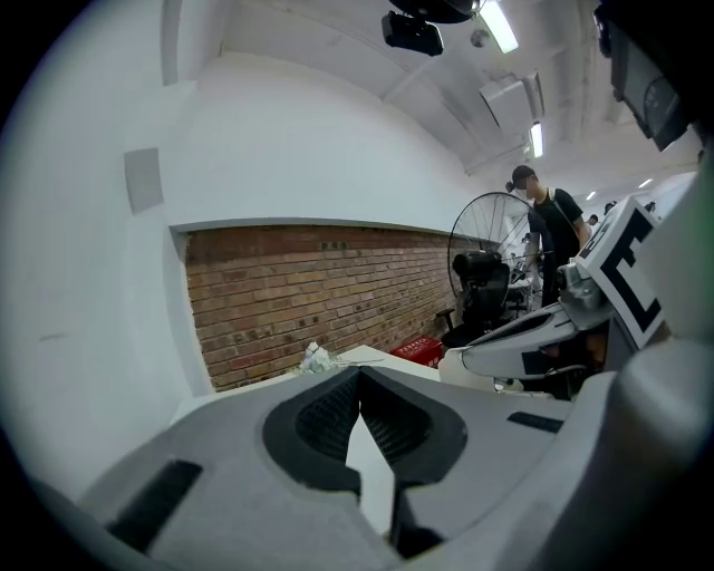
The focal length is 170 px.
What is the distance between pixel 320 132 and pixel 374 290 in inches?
44.71

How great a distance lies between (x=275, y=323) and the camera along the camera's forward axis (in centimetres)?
77.6

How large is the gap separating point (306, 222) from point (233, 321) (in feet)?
1.994

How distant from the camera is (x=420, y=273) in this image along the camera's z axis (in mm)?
1484

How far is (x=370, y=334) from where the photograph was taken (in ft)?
3.598

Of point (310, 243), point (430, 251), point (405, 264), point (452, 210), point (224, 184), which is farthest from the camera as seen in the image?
point (452, 210)

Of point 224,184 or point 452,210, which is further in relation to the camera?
point 452,210

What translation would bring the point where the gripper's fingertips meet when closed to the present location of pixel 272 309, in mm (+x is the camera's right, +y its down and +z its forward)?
(-430, 70, 669)

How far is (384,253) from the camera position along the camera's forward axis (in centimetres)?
125.1

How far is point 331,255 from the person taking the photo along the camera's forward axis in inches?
39.44

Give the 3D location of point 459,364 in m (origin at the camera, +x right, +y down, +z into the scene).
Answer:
(0.102, 0.080, 0.146)

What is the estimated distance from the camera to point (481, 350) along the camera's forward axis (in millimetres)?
127

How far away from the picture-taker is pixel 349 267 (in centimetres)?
106.4

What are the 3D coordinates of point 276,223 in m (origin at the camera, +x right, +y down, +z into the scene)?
(-0.400, -0.301, 0.751)

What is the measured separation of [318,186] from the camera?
82.6 cm

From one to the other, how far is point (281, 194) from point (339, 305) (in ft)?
2.210

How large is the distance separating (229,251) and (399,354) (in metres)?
1.183

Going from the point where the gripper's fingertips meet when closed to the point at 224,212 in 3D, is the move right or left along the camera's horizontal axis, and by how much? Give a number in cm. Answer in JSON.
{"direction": "left", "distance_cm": 56.3}

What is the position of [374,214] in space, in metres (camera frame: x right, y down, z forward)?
(0.107, -0.456, 1.041)

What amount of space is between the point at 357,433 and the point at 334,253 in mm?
895

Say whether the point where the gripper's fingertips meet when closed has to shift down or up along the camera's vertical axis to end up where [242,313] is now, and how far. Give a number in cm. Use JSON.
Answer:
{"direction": "down", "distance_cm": 8.4}

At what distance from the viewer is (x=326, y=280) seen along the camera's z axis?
0.964 meters

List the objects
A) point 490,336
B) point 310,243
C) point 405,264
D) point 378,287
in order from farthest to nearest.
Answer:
1. point 405,264
2. point 378,287
3. point 310,243
4. point 490,336

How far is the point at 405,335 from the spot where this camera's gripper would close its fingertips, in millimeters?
1281

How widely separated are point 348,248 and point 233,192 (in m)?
0.710

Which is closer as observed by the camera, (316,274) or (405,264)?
(316,274)

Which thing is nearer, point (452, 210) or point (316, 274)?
point (316, 274)
